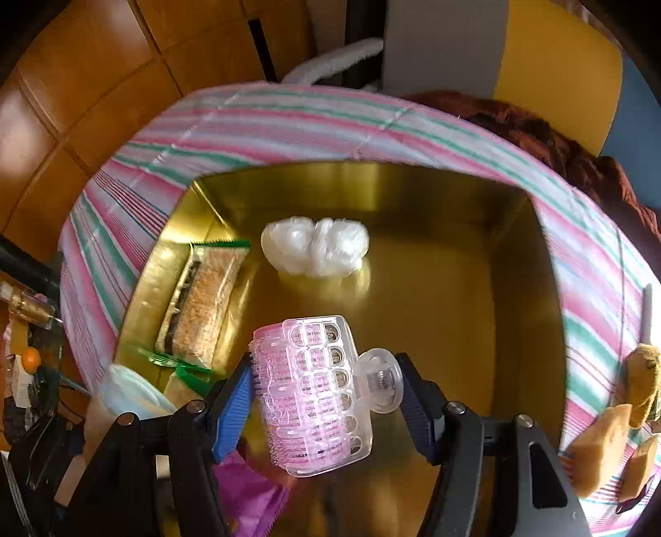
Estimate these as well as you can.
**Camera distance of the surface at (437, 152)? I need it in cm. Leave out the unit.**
22.3

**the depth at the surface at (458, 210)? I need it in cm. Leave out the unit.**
17.1

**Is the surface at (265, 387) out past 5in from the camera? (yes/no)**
No

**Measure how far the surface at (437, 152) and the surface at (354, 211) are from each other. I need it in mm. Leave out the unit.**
128

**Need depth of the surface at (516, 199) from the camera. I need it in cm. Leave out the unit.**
13.6

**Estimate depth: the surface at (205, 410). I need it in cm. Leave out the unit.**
7.0

